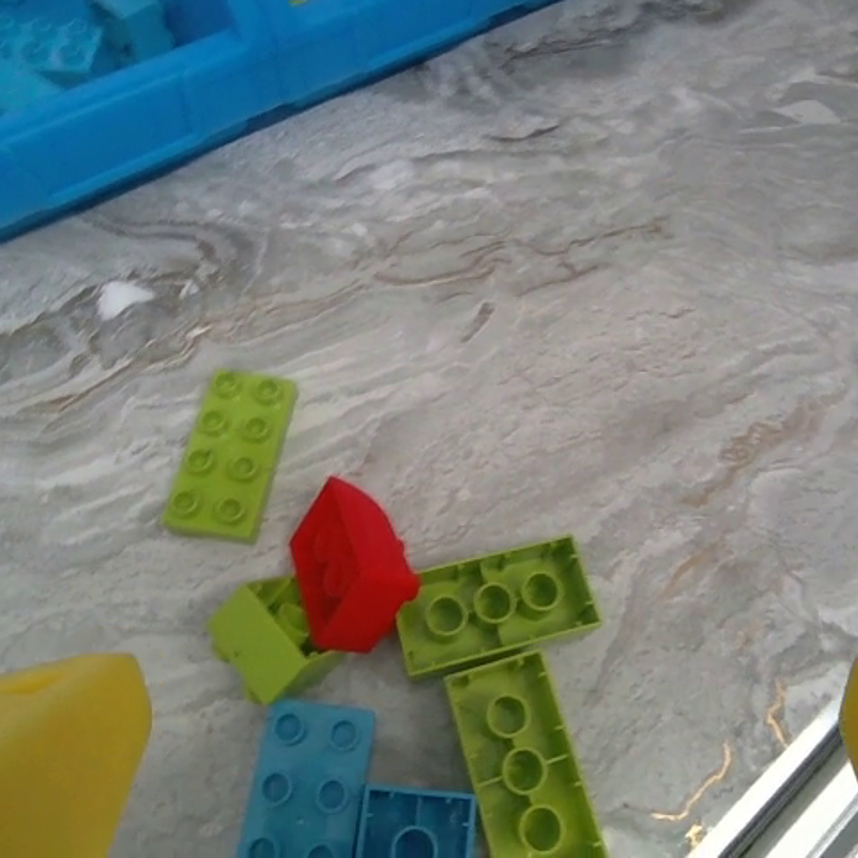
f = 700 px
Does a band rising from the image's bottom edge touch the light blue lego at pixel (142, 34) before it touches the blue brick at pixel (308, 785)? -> no
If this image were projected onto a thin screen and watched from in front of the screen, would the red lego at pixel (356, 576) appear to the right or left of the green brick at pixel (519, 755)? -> left
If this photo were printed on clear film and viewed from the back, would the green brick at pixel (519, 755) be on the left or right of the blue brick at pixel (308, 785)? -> left
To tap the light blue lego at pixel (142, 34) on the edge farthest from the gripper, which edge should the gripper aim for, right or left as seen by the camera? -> left
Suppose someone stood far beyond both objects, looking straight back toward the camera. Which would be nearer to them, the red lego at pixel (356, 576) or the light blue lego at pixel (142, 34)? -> the light blue lego
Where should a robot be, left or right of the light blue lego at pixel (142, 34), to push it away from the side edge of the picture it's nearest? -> left
